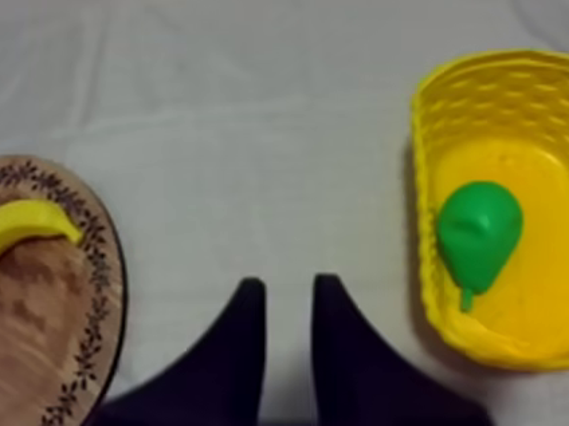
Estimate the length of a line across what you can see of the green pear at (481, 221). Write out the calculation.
Physical size ≈ 6.9 cm
Endpoints: (449, 273), (504, 187)
Apparent size = √((504 - 449)² + (273 - 187)²) = 102 px
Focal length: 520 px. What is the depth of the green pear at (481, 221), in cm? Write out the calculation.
Distance from the camera = focal length × physical size / apparent size = 520 × 6.9 / 102 = 35.2 cm
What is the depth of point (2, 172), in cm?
44.4
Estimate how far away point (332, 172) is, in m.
0.425
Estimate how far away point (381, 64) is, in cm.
47.2
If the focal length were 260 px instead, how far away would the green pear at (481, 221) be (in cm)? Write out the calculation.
Distance from the camera = focal length × physical size / apparent size = 260 × 6.9 / 102 = 17.6 cm
